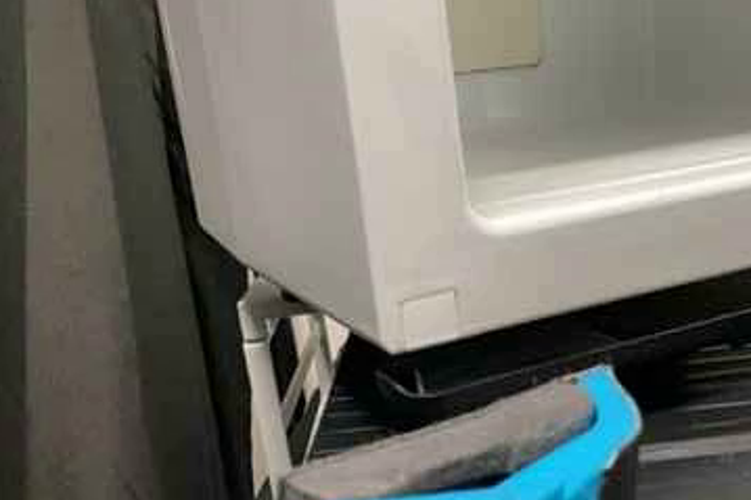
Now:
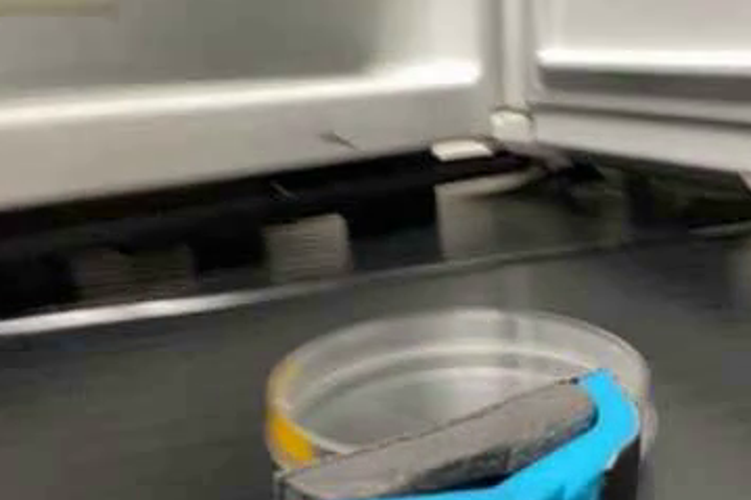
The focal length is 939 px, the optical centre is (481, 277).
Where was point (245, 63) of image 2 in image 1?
[676, 108]
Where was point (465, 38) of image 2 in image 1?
out of view
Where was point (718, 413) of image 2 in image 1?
out of view
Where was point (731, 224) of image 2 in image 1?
out of view
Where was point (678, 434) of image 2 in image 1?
out of view
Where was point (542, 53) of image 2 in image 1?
out of view
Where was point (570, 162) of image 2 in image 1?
out of view
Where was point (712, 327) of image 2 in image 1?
out of view
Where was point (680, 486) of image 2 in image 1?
out of view
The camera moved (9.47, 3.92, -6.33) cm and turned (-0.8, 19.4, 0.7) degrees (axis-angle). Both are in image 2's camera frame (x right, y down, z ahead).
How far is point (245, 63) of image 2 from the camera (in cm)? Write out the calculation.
Match in image 1: (676, 108)
Lens distortion: small
With the camera's turn undone = (676, 108) rotated by (0.8, -19.4, -0.7) degrees = (353, 96)
Disparity in x = 353 - 245 = 108 px
Pixels from centre = 353 - 481 = -128 px
Depth = (focal length · move right - pixels from centre · move ahead) / disparity = (939 · 9.47 - (-128) · (-6.33)) / 108 = (8892.33 - 810.24) / 108 = 8082.09 / 108 = 74.8 cm
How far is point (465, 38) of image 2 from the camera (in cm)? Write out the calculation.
Match in image 1: out of view, so can't triangulate
Depth by eye ≈ 55.6 cm
